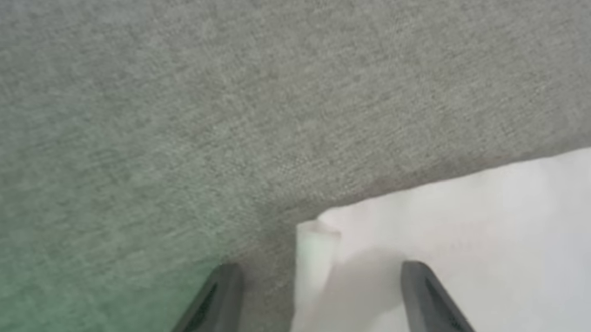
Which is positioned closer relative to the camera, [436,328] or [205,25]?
[436,328]

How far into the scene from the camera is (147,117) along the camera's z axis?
11.0cm

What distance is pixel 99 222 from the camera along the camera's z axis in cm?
10.3

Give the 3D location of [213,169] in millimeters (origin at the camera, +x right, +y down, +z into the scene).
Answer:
(-21, 1, 111)

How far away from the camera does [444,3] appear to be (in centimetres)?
14.0

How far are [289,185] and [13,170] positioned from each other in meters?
0.064

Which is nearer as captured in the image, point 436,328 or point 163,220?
point 436,328

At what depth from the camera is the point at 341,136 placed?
0.122 meters

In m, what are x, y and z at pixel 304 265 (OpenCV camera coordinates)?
(0.002, 0.026, 0.110)

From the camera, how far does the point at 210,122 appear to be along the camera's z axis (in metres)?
0.113

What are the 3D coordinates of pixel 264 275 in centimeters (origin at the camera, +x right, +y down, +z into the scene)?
(-0.8, 2.8, 11.0)

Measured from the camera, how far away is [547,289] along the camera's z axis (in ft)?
0.412

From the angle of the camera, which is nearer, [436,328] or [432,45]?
[436,328]

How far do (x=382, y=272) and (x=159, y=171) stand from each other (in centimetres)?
6.4

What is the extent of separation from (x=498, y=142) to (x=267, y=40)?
79mm

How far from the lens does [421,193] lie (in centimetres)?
12.3

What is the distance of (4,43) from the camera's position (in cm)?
10.5

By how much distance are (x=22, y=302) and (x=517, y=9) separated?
0.565 feet

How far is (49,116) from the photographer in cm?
10.4

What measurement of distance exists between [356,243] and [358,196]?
0.013 m

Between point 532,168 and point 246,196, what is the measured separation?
0.094 metres
